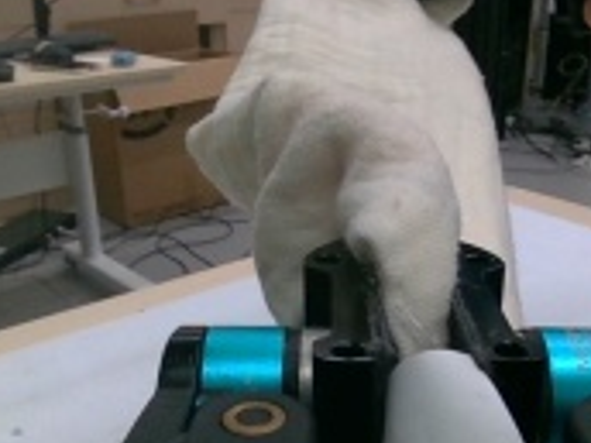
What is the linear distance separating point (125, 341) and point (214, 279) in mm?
144

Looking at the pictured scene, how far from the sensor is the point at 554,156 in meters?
3.430

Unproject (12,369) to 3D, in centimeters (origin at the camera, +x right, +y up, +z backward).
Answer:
(-17.8, -9.3, -47.0)

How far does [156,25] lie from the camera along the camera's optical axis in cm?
284.7

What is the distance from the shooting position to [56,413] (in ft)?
1.386

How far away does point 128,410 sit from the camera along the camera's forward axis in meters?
0.422

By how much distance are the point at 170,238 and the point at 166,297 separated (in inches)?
77.35

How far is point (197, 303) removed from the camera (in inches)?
21.70

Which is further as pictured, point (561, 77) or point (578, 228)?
point (561, 77)

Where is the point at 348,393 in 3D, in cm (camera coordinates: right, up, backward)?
(0.6, -1.9, -8.3)

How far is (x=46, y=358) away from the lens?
18.93 inches

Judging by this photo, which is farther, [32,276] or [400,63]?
[32,276]

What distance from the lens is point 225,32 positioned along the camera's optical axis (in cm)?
305.1

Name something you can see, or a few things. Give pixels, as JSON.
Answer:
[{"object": "cloth", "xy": [369, 132]}]

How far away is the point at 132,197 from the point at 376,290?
8.348 feet

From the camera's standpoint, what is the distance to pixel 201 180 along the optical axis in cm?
272.9

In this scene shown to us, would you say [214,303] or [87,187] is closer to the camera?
[214,303]

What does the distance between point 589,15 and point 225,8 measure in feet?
9.342
